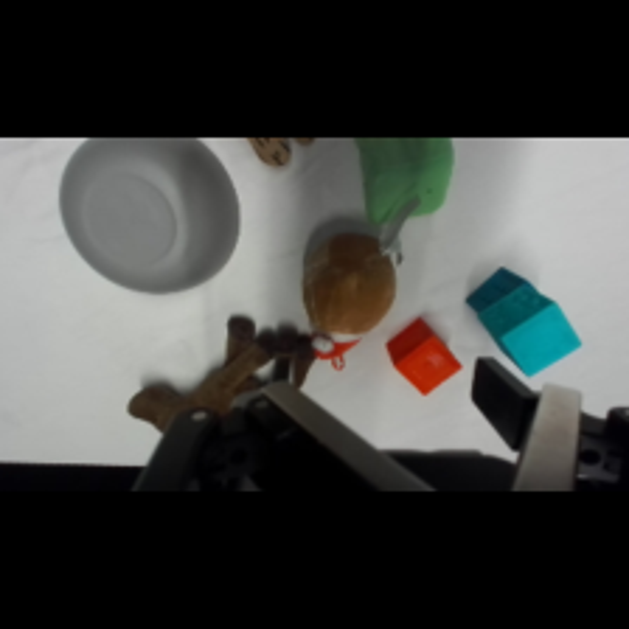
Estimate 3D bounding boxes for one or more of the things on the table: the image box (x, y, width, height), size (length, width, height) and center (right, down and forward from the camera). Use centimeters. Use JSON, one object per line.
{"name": "gray bowl", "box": [59, 138, 180, 157], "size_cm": [14.6, 13.9, 6.5], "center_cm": [-15.3, -9.3, 33.4]}
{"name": "brown plush toy", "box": [303, 233, 93, 135], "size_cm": [13.1, 8.8, 8.3], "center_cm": [2.5, -2.2, 35.6]}
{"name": "teal block", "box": [466, 270, 115, 106], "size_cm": [7.3, 6.5, 9.0], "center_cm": [21.4, 0.6, 36.7]}
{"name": "red cube", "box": [388, 320, 73, 76], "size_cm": [6.5, 5.6, 5.0], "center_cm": [12.5, 4.7, 40.2]}

